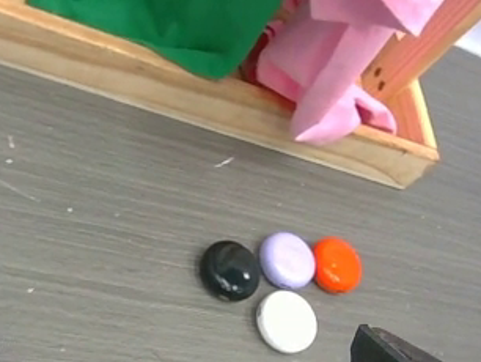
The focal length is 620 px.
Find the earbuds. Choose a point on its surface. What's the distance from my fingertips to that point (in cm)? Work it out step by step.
Where the fingertips would meet: at (170, 335), depth ~ 14.9 cm
Earbuds: at (286, 262), depth ~ 49.2 cm
Ahead = object depth - fingertip depth = 49.2 - 14.9 = 34.3 cm
Right of the fingertips ~ 8.7 cm
Down from the fingertips ~ -1.9 cm
Straight-line distance = sqrt(ahead**2 + right**2 + down**2) = sqrt(34.3**2 + 8.7**2 + (-1.9)**2) = 35.4 cm
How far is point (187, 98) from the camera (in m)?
0.516
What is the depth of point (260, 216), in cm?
53.0
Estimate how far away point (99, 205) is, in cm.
46.2
